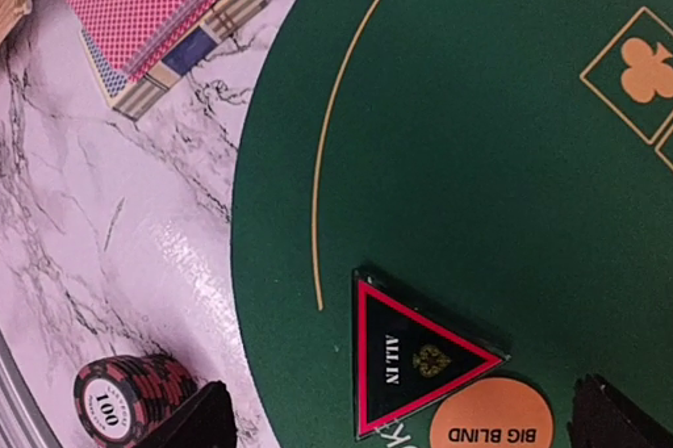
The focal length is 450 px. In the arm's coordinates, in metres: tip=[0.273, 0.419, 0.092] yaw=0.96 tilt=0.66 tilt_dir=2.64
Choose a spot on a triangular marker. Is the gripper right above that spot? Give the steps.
Triangular marker: at (413, 360)
Spot straight below the gripper: (419, 357)
Gap right in the image ≈ -0.002 m
Gap up in the image ≈ -0.002 m
Image right, in the arm's axes = (cos(yaw), sin(yaw)) = (cos(0.96), sin(0.96)) = (0.574, 0.819)
Image up, in the arm's axes = (-sin(yaw), cos(yaw)) = (-0.819, 0.574)
Move = gap right × image right + gap up × image up = -0.002 × (0.574, 0.819) + (-0.002) × (-0.819, 0.574) = (0.000, -0.003) m
Goal = tip + move = (0.273, 0.419) + (0.000, -0.003) = (0.273, 0.416) m
Distance to move = √(0.000² + (-0.003)²) = 0.003 m
Lined up (within 0.02 m)? 0.003 < 0.02, so yes
